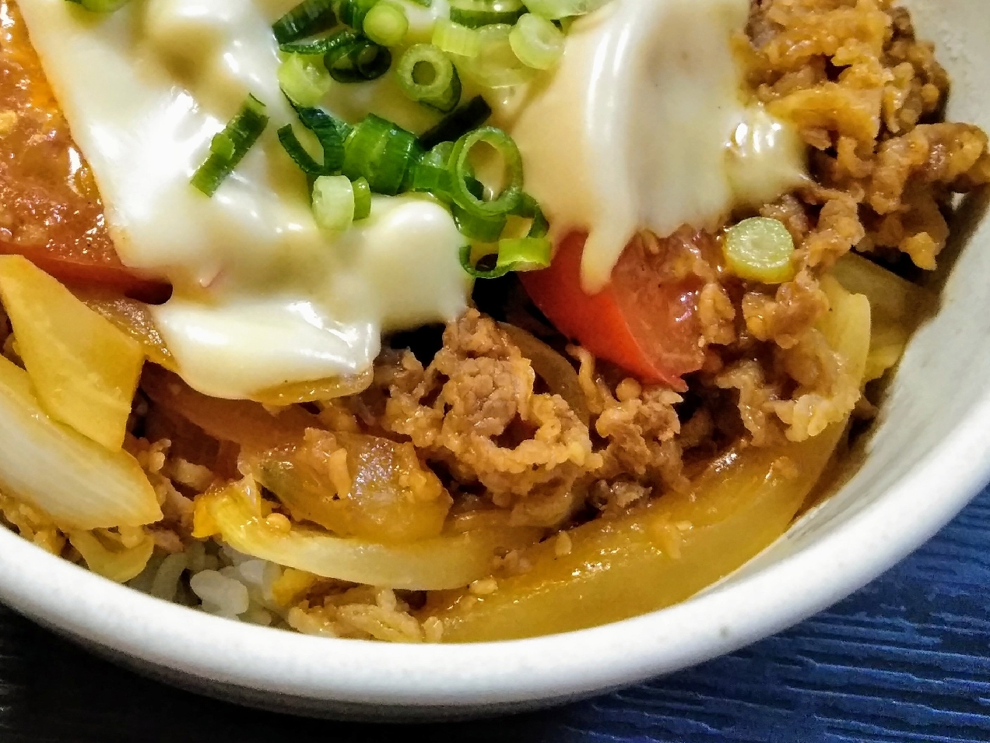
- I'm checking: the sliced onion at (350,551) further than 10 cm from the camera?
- yes
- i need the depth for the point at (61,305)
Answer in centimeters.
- about 19 cm
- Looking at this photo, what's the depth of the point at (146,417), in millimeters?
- about 201 mm
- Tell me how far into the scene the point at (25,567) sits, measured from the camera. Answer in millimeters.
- about 164 mm
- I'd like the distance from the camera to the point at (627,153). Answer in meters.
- about 0.20 m
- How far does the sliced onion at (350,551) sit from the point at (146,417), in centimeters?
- about 3 cm
